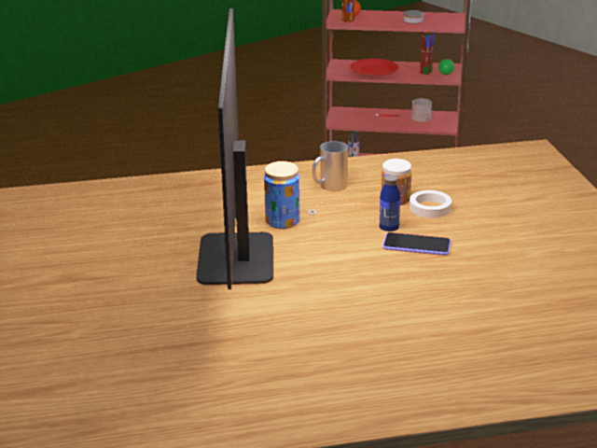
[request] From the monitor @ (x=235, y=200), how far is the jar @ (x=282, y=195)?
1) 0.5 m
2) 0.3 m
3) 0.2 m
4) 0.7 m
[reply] 3
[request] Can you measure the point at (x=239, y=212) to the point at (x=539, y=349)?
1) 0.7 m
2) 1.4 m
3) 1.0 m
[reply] 1
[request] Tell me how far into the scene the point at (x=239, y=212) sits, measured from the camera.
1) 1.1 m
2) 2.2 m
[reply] 2
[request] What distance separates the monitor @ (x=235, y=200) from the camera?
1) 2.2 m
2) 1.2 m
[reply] 1
